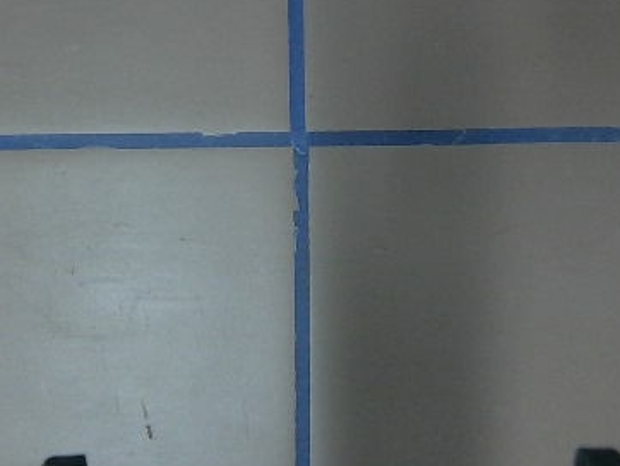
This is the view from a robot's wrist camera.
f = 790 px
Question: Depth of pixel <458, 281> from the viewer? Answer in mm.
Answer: 532 mm

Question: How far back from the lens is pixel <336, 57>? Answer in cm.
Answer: 51.1 cm

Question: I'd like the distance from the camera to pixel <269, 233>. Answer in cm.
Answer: 52.3 cm

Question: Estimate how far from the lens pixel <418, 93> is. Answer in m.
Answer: 0.516 m

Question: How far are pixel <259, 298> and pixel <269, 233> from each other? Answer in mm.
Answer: 44 mm

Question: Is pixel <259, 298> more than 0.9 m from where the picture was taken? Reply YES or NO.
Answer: NO

